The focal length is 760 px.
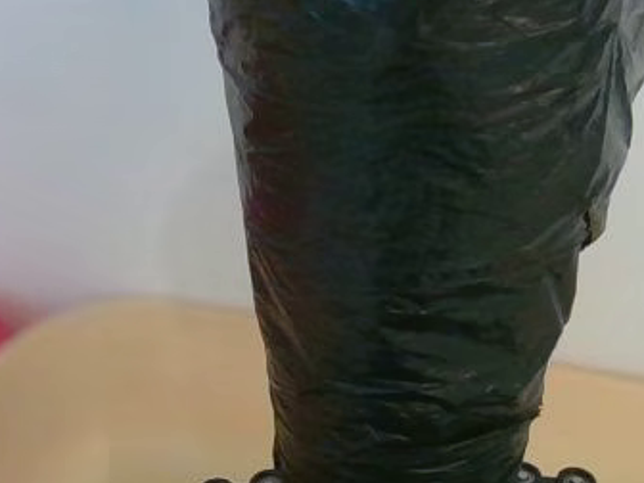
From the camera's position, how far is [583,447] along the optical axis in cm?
28.3

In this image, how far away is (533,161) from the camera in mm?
80

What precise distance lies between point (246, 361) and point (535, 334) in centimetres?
20.1

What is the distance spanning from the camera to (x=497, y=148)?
3.06 inches

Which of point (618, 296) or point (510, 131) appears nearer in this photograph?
point (510, 131)

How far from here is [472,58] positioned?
0.072 meters

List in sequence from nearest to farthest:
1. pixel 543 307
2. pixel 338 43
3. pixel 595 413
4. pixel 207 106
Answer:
pixel 338 43 < pixel 543 307 < pixel 207 106 < pixel 595 413

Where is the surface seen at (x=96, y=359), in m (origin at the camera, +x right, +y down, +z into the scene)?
(-0.084, 0.044, 0.284)

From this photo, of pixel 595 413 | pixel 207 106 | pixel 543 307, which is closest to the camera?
pixel 543 307

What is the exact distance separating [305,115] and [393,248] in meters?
0.018

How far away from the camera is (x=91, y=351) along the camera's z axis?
0.281 metres

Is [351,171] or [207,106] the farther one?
[207,106]

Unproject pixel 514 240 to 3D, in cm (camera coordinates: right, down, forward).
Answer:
(2.2, 0.0, 8.5)

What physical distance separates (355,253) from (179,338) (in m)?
0.209

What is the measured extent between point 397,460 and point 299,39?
6.0 cm

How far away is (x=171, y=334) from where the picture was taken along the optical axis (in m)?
0.283

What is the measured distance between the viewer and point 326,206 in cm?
8.3

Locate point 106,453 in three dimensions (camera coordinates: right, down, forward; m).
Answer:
(-0.087, 0.086, 0.307)

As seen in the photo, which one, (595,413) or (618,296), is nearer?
(618,296)

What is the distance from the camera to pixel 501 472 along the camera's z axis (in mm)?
113

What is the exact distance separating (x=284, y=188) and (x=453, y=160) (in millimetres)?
19

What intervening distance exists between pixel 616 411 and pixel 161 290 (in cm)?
17.4

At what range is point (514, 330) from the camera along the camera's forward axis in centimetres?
9.4
